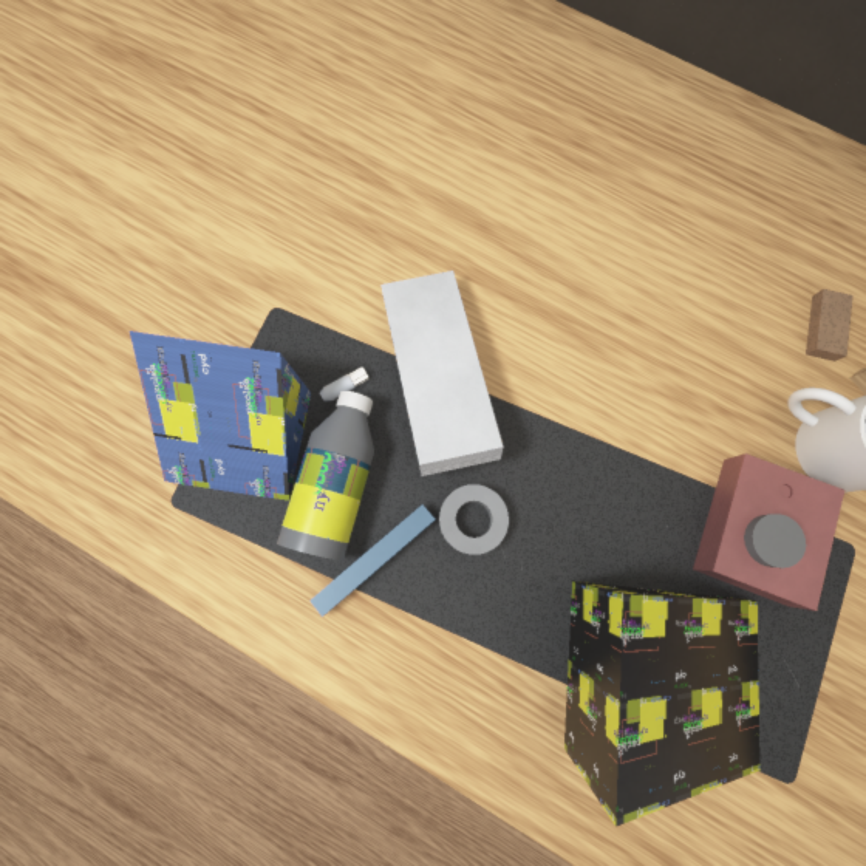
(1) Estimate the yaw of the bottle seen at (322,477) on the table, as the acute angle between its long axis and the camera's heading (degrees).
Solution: 13
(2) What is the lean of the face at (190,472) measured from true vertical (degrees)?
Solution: 43
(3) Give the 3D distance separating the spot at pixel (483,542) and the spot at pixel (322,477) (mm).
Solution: 147
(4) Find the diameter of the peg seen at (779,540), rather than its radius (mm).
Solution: 43
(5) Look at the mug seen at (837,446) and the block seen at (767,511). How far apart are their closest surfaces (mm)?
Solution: 10
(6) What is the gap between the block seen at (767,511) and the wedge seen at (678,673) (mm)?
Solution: 5
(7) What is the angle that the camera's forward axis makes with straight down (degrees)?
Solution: 12
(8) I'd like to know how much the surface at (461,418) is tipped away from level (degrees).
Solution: 11
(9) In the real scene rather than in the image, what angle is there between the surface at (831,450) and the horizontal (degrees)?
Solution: 90
